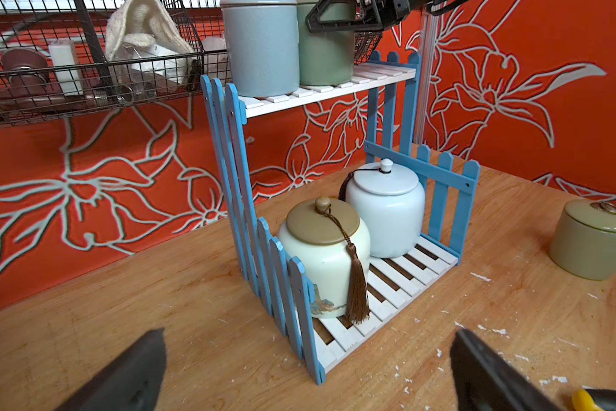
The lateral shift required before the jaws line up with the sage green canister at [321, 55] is 2 centimeters to the right.
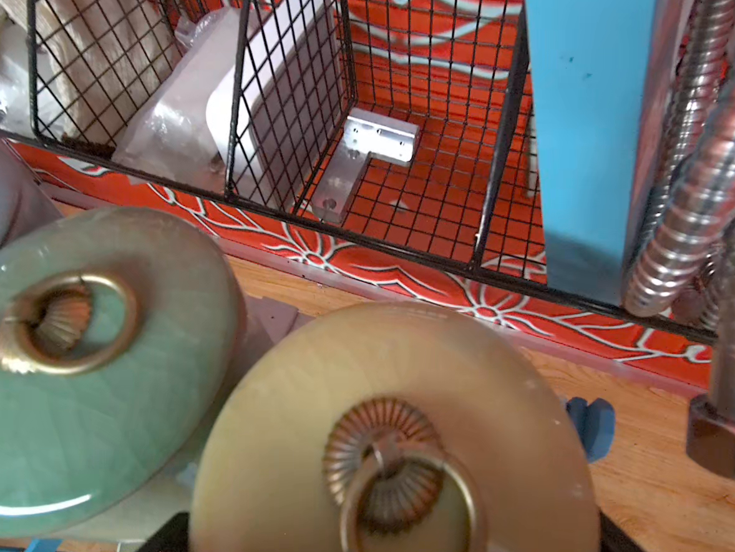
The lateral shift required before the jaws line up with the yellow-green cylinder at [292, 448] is 2 centimeters to the left.
